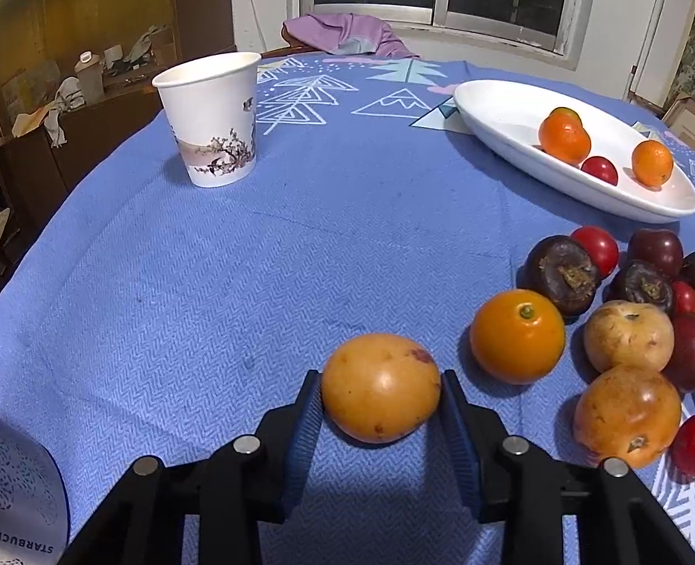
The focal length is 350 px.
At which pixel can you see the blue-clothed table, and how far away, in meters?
(216, 291), 0.159 meters

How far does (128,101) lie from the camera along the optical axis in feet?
2.467

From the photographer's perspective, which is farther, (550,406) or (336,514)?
(550,406)

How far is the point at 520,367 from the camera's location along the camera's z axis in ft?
0.344

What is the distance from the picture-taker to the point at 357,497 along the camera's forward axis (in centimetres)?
10.0

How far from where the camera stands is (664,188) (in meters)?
0.226

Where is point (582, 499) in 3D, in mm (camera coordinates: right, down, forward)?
(54, 51, 55)

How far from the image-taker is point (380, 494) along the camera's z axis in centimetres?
10.0

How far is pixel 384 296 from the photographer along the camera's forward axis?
0.514 feet

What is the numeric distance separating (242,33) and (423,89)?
117.6 cm

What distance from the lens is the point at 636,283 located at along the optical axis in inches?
5.30

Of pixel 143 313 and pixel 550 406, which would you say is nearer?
pixel 550 406

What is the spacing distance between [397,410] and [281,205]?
0.483 feet

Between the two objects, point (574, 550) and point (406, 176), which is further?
point (406, 176)

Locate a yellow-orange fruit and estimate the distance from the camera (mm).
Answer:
[380,386], 101 mm

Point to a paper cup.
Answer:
[212, 119]

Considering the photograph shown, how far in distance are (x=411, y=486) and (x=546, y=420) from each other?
0.061 meters

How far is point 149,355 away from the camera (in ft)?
0.441

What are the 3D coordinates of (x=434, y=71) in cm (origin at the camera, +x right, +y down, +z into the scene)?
(11.6, -30.2, 41.3)

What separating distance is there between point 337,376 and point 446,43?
1391mm
